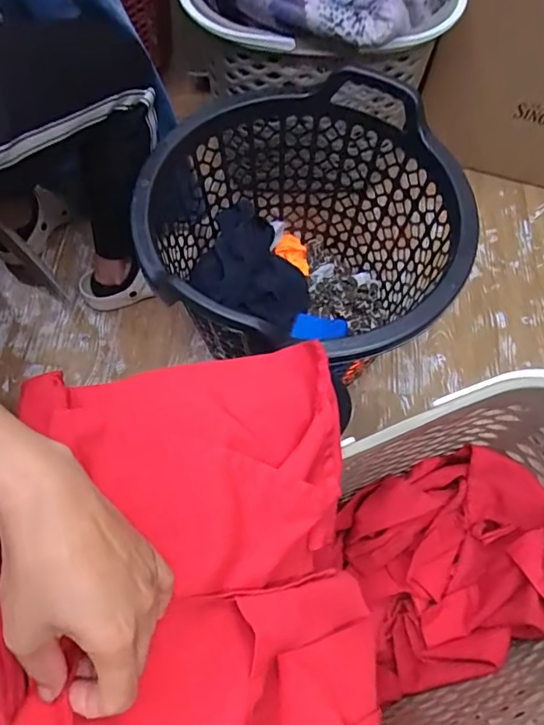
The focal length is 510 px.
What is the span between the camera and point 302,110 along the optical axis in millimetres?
787

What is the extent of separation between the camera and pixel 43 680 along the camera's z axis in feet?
0.966

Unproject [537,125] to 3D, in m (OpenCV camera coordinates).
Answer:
(0.510, -0.455, 0.984)

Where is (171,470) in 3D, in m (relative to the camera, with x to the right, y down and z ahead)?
(-0.083, 0.089, 0.422)

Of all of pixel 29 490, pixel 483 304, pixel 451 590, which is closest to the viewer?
pixel 29 490

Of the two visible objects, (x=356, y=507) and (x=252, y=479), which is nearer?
(x=252, y=479)

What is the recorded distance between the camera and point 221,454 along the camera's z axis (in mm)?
443

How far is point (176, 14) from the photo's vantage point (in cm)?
105.2

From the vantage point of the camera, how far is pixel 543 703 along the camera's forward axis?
52.3cm

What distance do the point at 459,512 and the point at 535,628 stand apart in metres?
0.164

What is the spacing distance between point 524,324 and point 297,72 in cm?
62.1

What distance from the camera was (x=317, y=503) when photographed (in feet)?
1.535

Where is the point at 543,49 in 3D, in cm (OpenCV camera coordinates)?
(45.7, -52.7, 86.1)

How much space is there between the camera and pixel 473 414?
0.588 meters

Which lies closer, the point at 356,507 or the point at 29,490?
the point at 29,490

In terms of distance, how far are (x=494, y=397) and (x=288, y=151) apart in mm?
542

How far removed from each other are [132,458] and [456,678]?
0.556 m

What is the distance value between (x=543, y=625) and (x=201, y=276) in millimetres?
707

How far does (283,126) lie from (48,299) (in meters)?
0.573

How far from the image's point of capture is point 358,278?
3.197 feet

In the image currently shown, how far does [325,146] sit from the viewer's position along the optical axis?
32.82 inches

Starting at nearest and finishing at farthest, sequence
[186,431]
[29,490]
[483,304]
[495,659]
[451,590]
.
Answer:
[29,490] → [186,431] → [495,659] → [451,590] → [483,304]

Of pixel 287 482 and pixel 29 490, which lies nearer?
pixel 29 490
